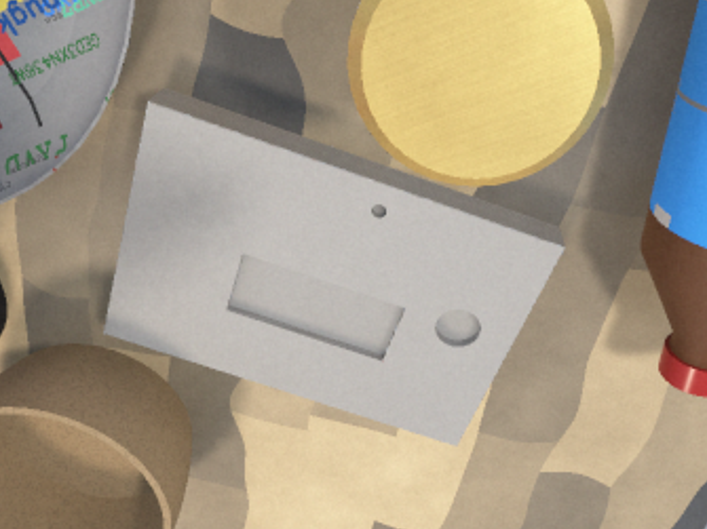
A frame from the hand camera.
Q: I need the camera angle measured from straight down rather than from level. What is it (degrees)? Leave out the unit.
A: 31
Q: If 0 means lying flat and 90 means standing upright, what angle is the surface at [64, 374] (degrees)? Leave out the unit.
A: 82
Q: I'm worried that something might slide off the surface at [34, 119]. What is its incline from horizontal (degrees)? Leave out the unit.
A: 23
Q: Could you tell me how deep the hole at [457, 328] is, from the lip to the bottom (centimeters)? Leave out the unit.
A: 0.5
